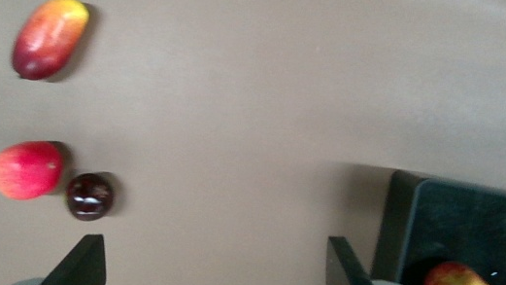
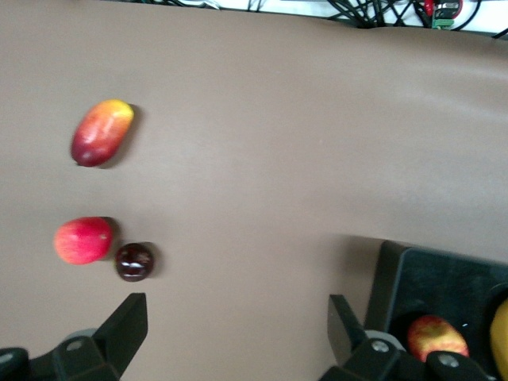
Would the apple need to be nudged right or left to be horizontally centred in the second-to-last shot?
Left.
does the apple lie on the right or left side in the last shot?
Right.
